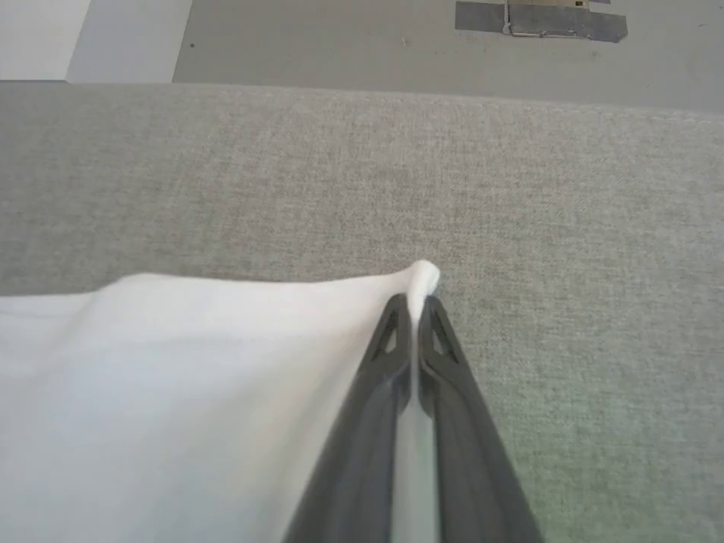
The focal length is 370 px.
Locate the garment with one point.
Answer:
[144, 392]

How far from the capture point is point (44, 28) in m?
0.41

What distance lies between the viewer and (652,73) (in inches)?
19.12

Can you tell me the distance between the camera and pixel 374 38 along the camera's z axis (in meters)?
0.54

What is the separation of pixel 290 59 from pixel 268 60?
0.03 metres

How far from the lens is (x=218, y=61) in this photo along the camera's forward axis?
564 millimetres

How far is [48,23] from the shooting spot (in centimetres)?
41.0

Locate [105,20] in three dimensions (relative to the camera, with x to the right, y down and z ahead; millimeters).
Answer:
(-298, -291, 446)

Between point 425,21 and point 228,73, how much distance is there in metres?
0.30

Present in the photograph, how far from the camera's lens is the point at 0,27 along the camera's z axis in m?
0.41

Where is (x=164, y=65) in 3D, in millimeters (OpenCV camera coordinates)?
(-282, -295, 552)

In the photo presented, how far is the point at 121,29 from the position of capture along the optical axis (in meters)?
0.47

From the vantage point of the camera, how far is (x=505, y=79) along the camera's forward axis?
19.98 inches

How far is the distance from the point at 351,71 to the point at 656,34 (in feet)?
1.50
